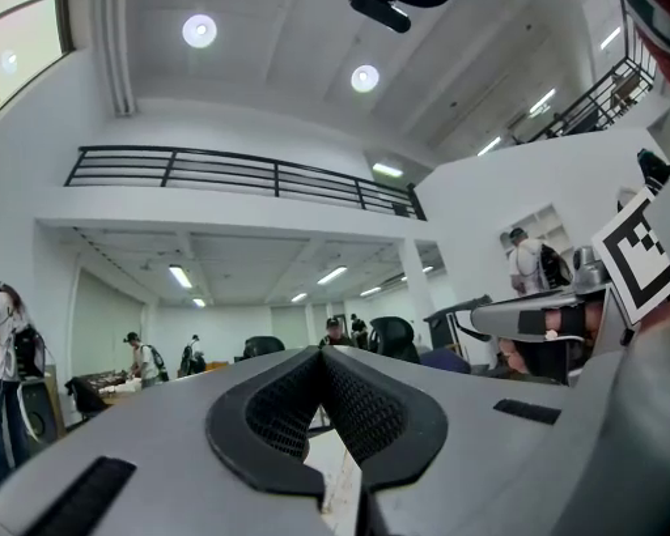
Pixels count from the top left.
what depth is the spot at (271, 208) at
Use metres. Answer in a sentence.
From the lens, the spot at (271, 208) is about 2.184 metres away.
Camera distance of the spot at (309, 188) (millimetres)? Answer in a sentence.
The spot at (309, 188) appears at a camera distance of 2868 millimetres.
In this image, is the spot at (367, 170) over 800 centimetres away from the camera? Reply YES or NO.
NO
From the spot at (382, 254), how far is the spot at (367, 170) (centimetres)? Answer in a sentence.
Going straight from the spot at (382, 254) to the spot at (367, 170) covers 184.7 centimetres.
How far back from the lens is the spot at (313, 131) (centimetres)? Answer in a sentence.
The camera sees the spot at (313, 131) at a depth of 338.4 centimetres.
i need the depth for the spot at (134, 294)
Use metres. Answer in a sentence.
The spot at (134, 294) appears at a camera distance of 3.410 metres.
